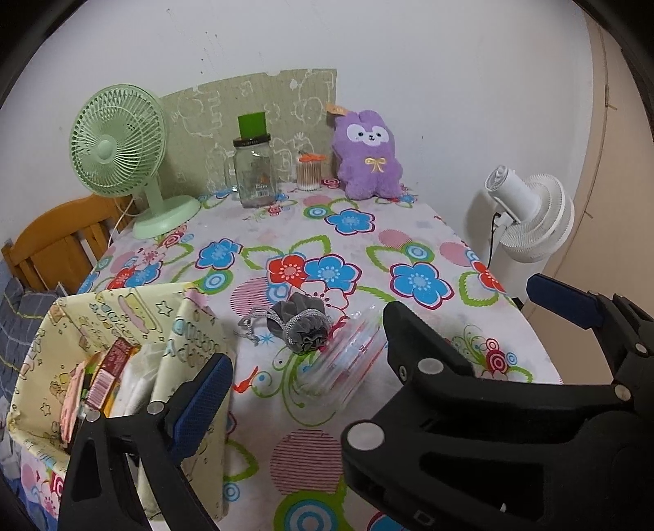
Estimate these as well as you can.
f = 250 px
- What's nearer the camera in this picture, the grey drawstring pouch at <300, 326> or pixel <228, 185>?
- The grey drawstring pouch at <300, 326>.
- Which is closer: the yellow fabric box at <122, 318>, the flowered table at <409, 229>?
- The yellow fabric box.
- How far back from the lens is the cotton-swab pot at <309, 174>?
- About 498 millimeters.
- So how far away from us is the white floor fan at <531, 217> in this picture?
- About 497 millimeters.
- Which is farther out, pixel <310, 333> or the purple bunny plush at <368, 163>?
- The purple bunny plush at <368, 163>.
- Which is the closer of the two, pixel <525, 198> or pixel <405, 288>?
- Pixel <405, 288>.
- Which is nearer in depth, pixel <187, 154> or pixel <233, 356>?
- Pixel <233, 356>.
